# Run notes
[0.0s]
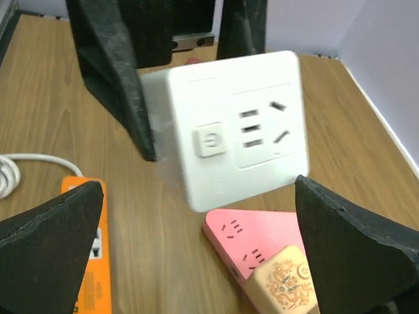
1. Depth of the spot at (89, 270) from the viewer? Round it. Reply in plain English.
About 32 cm.
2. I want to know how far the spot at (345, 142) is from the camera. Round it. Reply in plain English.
I'd estimate 60 cm.
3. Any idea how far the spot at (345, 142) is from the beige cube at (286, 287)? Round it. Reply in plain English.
Close to 37 cm.
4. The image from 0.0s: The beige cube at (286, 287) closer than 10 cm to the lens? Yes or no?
No
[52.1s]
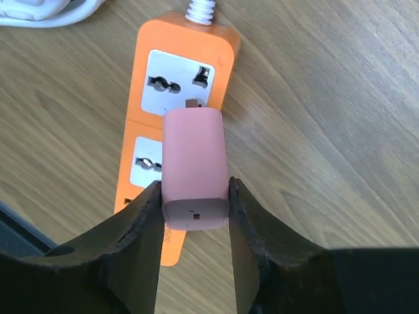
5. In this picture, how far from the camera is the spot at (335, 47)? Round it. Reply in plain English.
It's about 17 cm away.
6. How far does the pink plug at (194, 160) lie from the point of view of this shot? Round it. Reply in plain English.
Roughly 13 cm from the viewpoint.
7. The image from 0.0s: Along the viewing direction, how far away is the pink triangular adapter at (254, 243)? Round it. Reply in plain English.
The pink triangular adapter at (254, 243) sits about 39 cm away.
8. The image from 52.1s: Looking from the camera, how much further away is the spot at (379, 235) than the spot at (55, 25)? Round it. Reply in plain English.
Looks like 5 cm.
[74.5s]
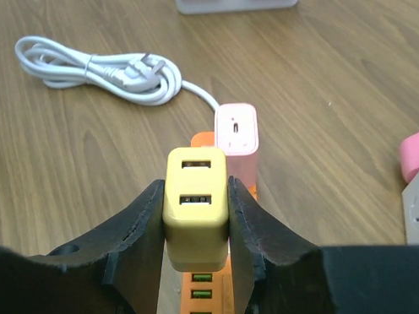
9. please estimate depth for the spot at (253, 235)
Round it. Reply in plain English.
8 cm or so.
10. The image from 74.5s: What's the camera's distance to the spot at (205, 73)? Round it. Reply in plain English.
That's 35 cm.
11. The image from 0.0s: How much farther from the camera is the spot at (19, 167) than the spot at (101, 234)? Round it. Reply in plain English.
6 cm.
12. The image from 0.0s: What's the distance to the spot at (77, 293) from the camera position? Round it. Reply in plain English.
12 cm, roughly.
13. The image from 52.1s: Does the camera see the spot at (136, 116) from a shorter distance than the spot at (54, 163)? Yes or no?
Yes
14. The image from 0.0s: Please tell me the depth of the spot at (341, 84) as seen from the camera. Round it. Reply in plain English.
73 cm or so.
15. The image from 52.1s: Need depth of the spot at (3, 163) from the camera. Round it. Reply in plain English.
It's about 26 cm away.
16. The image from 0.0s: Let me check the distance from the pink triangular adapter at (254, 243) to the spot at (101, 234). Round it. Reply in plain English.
17 cm or so.
